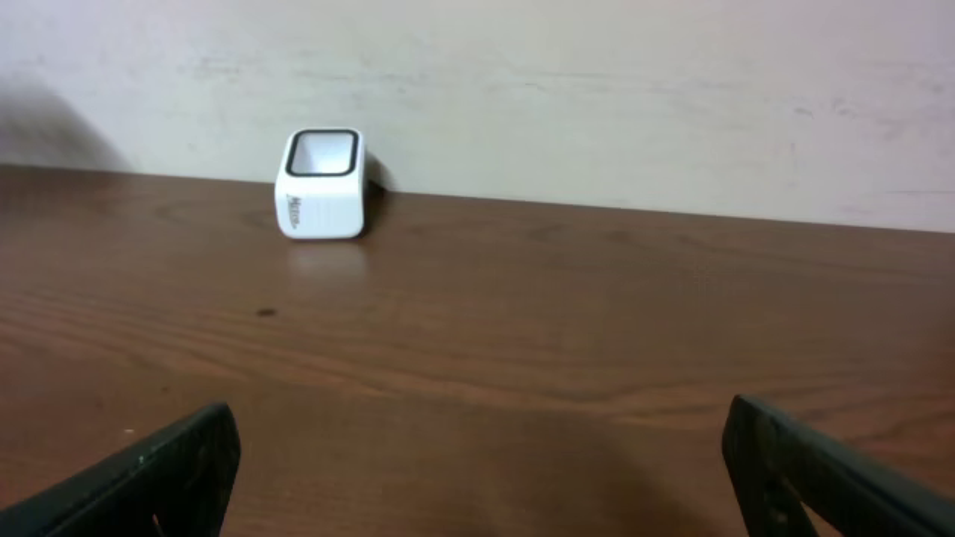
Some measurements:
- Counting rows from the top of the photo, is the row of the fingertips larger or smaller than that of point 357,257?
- Larger.
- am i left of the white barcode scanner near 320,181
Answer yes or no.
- No
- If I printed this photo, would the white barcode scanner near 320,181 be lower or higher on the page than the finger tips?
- Higher.
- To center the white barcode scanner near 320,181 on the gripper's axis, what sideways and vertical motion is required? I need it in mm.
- 155 mm left, then 51 mm down.
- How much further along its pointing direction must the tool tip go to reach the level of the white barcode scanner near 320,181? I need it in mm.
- About 399 mm.
